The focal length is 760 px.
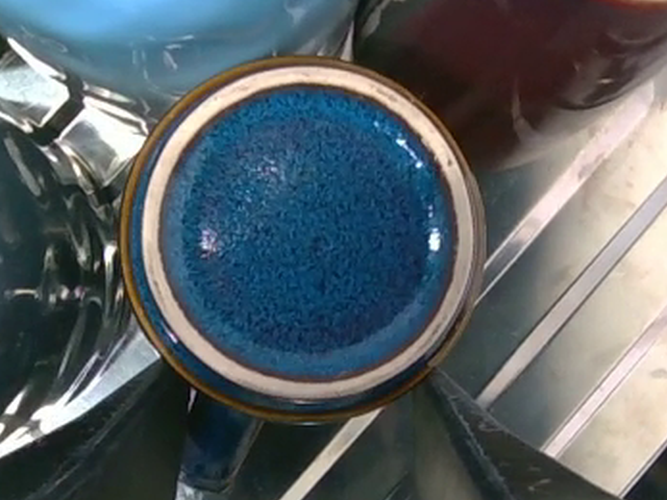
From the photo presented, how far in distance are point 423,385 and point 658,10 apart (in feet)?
0.23

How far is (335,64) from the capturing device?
11.5cm

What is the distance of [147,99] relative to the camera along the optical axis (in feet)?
0.45

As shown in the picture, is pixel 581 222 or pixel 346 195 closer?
pixel 346 195

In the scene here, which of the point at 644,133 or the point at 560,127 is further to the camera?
the point at 644,133

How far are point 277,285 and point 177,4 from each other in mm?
42

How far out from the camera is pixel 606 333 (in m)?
0.20

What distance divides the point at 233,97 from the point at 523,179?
0.11 meters

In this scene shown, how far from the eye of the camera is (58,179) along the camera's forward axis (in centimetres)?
14.4

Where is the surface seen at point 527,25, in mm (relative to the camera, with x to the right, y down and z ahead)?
(31, -36, 123)

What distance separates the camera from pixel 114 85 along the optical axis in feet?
0.43

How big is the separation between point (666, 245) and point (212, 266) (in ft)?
0.46

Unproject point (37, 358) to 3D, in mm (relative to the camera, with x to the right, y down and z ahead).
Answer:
(-51, 19, 127)

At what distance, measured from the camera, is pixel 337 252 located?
0.365 feet

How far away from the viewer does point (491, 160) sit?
0.18 meters

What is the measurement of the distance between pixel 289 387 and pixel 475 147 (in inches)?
3.36

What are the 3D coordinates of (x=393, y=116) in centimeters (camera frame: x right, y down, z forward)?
(0.9, -2.0, 11.3)

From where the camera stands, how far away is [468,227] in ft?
0.37

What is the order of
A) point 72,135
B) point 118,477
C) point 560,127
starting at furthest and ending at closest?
point 72,135 → point 560,127 → point 118,477

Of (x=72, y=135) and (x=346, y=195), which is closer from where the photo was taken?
(x=346, y=195)

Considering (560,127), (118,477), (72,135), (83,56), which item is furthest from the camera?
(72,135)

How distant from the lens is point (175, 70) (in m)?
0.12

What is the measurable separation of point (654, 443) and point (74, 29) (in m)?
0.17
